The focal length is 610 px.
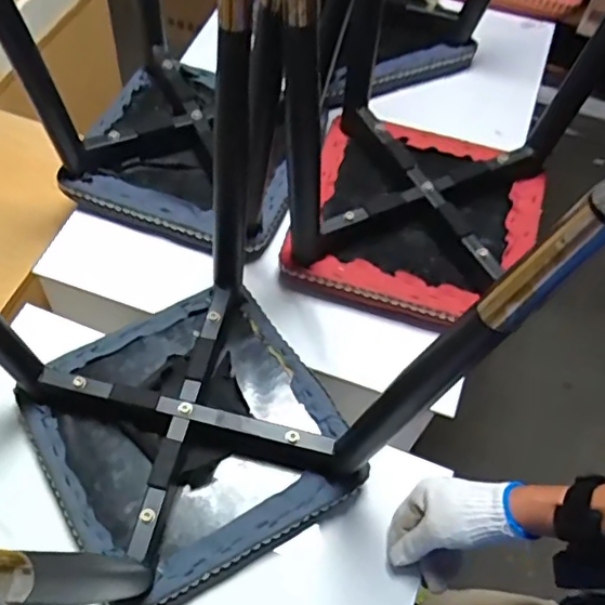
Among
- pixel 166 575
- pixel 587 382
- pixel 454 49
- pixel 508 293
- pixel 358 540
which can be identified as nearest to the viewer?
pixel 508 293

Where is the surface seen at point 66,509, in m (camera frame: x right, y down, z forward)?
(-0.242, 0.211, 0.577)

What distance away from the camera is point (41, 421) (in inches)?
24.32

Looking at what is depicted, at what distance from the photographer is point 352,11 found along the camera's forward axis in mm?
895

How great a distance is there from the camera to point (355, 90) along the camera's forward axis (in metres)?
0.958

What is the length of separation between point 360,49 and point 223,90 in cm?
43.1

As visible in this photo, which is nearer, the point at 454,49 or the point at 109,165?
the point at 109,165

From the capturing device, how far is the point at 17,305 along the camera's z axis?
77.8cm

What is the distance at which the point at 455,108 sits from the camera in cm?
111.5

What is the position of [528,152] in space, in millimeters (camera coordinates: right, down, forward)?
(284, -183, 862)

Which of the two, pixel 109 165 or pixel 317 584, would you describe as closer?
pixel 317 584

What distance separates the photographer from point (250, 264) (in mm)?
808

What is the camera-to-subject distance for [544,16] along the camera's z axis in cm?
120.1

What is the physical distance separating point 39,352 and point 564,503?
1.925 ft

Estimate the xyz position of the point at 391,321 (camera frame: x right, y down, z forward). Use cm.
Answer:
(10.8, 2.9, 77.9)

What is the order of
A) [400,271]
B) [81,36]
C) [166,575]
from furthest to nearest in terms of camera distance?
[81,36]
[400,271]
[166,575]

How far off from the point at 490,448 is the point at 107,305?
130.5cm

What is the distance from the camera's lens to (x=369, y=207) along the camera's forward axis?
0.791m

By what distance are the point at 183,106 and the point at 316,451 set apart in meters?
0.525

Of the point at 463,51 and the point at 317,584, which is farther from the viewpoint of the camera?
the point at 463,51

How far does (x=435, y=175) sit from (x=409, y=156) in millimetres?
43

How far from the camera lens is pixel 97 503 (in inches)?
22.83

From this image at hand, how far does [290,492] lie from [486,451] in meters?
1.272
